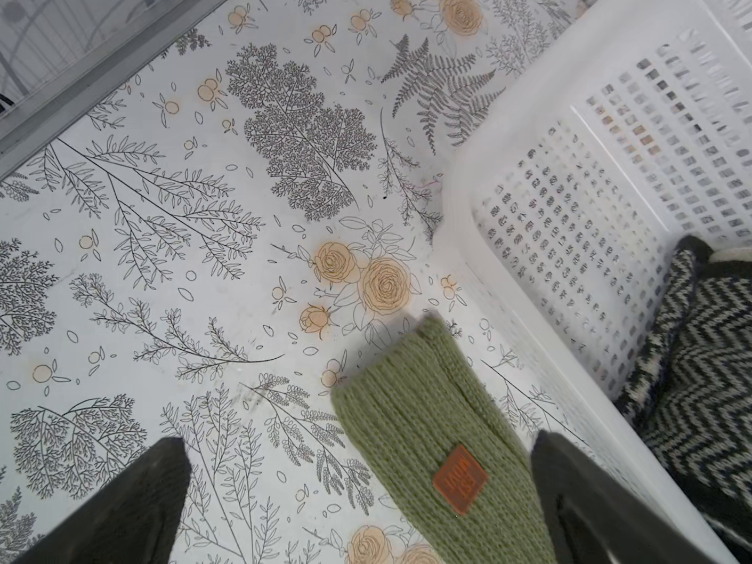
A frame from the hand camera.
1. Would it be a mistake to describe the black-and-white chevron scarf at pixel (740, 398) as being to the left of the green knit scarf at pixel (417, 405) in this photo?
yes
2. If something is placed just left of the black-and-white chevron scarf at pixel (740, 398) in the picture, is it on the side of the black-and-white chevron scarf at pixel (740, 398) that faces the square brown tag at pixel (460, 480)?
yes
